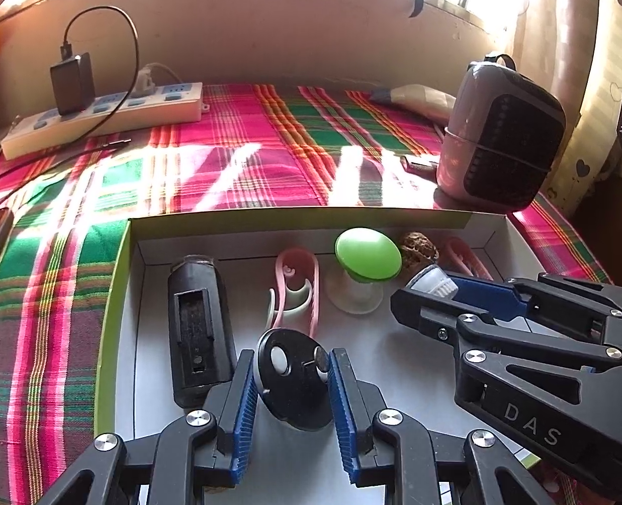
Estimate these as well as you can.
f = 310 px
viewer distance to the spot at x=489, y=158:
21.5 centimetres
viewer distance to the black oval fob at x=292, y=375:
10.1 centimetres
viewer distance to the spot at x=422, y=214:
17.5 centimetres
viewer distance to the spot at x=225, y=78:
40.4 centimetres
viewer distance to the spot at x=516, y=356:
8.4 centimetres
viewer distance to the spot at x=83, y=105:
24.4 centimetres
